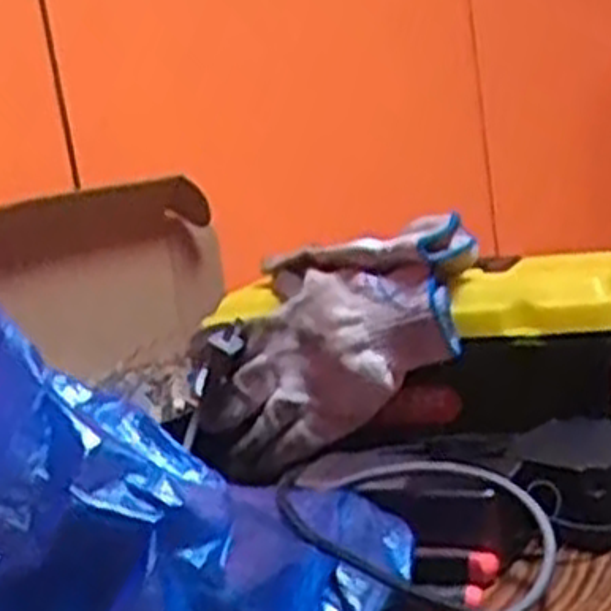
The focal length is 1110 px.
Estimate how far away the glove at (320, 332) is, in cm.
75.3
